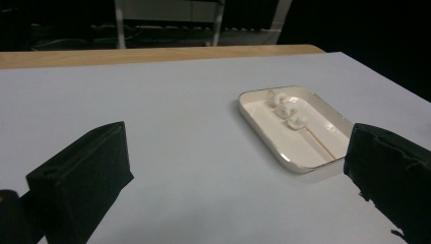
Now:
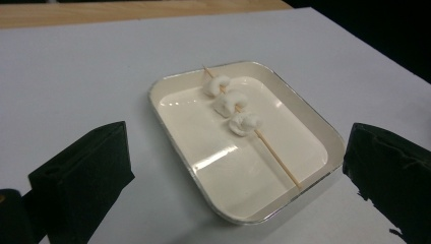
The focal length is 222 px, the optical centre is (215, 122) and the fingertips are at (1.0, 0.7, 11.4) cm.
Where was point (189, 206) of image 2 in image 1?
[267, 161]
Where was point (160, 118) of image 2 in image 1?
[246, 113]
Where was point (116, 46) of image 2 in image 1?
[208, 74]
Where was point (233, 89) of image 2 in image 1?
[288, 102]
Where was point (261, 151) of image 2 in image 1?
[309, 139]
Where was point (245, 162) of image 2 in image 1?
[298, 144]
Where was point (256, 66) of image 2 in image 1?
[302, 90]
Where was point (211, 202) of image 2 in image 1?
[281, 156]
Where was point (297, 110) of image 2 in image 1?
[331, 118]
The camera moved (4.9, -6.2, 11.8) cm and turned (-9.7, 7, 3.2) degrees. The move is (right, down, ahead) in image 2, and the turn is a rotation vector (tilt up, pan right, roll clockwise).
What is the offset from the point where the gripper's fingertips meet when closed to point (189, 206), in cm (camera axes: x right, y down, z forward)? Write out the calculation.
Same point in image 1: (267, 161)
Lens distortion: small
Without the rotation = (267, 161) rotated by (9.7, -7, -3.2) degrees = (239, 120)
Disparity in y = 120 - 206 = -86 px
Pixels from centre = 120 - 122 = -2 px
Depth = (focal length · move down - pixels from centre · move ahead) / disparity = (222 · (-6.2) - (-2) · 11.8) / (-86) = (-1376.4 - (-23.6)) / (-86) = -1352.8 / (-86) = 15.7 cm
Right of the camera = (x - centre x) · depth / focal length = (189 - 215) · 15.7 / 222 = -1.8 cm
Down from the camera = (y - centre y) · depth / focal length = (206 - 122) · 15.7 / 222 = 5.9 cm
Offset = (right, down, depth) - fingertips = (-1.8, 5.9, 15.7) - (1.0, 0.7, 11.4) = (-2.8, 5.2, 4.3) cm
Between the fingers? no
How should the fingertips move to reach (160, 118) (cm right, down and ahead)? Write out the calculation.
Same point in image 1: (246, 113)
Lens distortion: small
Without the rotation = (246, 113) rotated by (9.7, -7, -3.2) degrees = (217, 74)
Disparity in x = 217 - 160 = 57 px
Pixels from centre = 217 - 215 = 2 px
Depth = (focal length · move right - pixels from centre · move ahead) / disparity = (222 · 4.9 - 2 · 11.8) / 57 = (1087.8 - 23.6) / 57 = 1064.2 / 57 = 18.7 cm
Right of the camera = (x - centre x) · depth / focal length = (160 - 215) · 18.7 / 222 = -4.6 cm
Down from the camera = (y - centre y) · depth / focal length = (118 - 122) · 18.7 / 222 = -0.3 cm
Offset = (right, down, depth) - fingertips = (-4.6, -0.3, 18.7) - (1.0, 0.7, 11.4) = (-5.6, -1.0, 7.3) cm
Between the fingers? no
